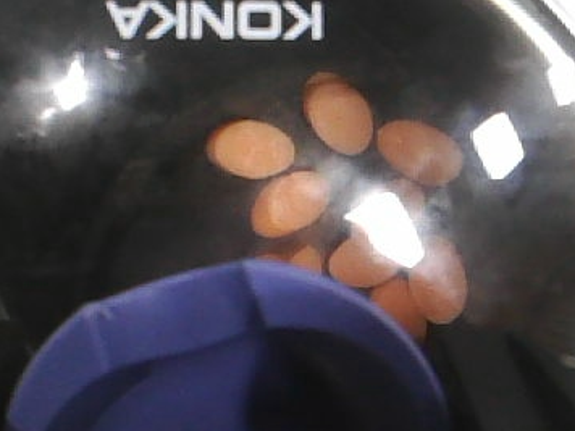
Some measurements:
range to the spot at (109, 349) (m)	0.073
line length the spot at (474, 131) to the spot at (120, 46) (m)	0.063
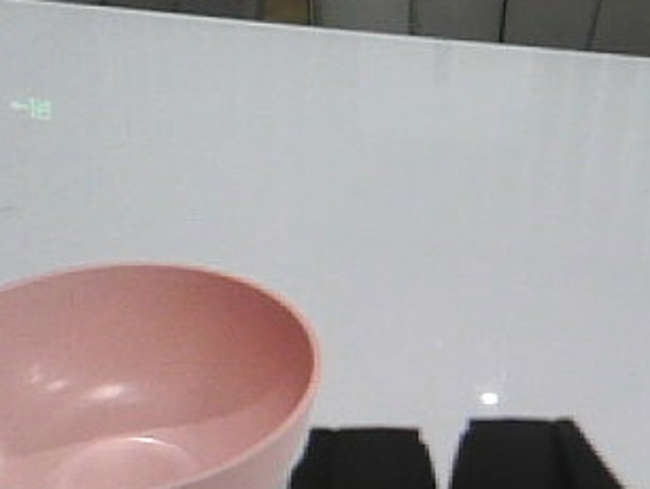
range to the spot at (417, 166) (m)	0.659
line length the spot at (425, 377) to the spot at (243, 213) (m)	0.179
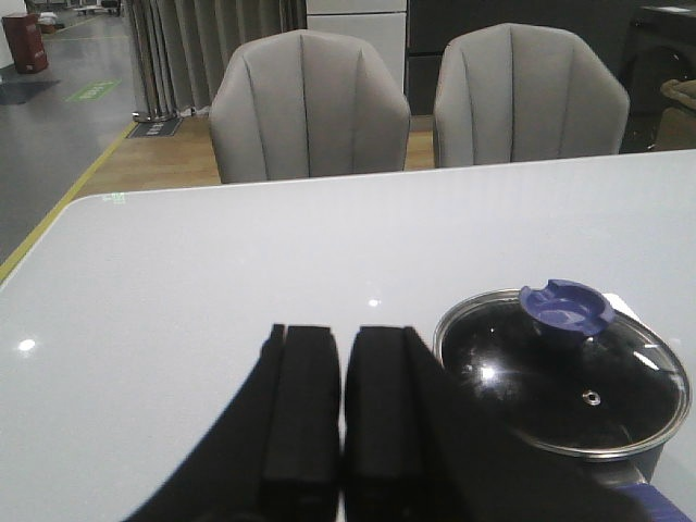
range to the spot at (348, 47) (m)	1.339
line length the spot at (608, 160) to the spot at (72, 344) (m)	0.884
